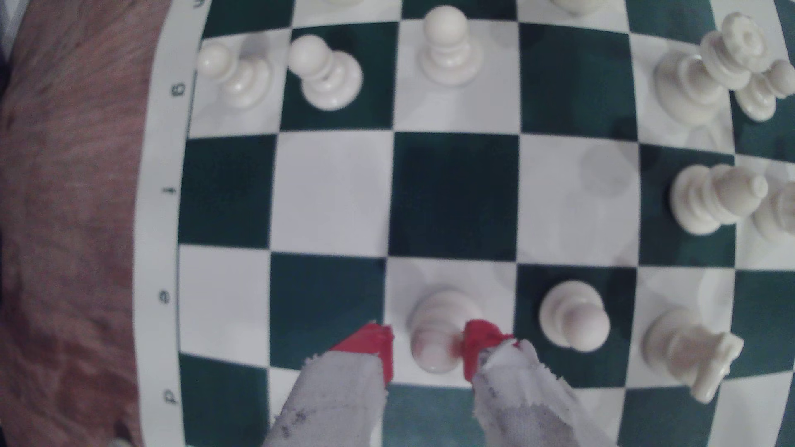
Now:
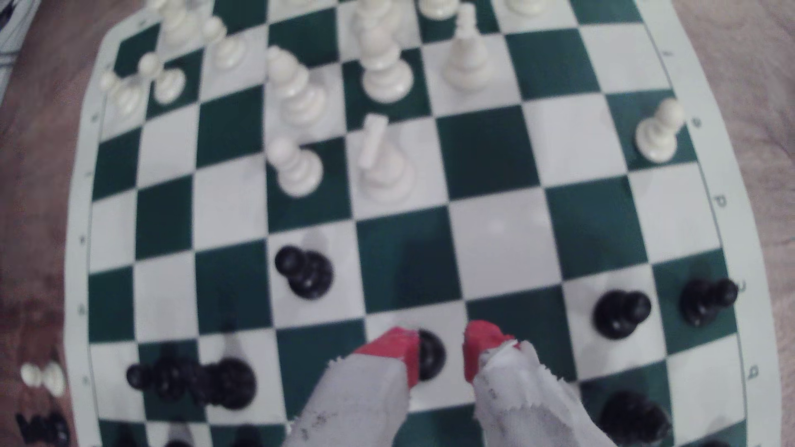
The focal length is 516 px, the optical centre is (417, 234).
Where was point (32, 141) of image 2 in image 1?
[63, 90]
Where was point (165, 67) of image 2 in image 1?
[319, 32]
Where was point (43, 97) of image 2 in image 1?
[83, 22]
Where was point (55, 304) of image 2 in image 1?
[119, 369]
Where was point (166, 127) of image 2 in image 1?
[326, 154]
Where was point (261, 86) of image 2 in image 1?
[515, 136]
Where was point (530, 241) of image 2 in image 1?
[765, 425]
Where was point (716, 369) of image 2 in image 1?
out of view
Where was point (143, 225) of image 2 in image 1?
[287, 317]
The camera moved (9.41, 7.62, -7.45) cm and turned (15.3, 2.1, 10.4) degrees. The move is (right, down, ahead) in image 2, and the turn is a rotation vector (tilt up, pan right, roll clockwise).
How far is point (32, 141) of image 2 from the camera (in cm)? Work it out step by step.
Same point in image 1: (63, 90)
Lens distortion: too large to triangulate
Depth ~ 24.8 cm
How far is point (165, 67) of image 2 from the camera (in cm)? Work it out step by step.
Same point in image 1: (319, 32)
Lens distortion: too large to triangulate
Depth ~ 23.6 cm
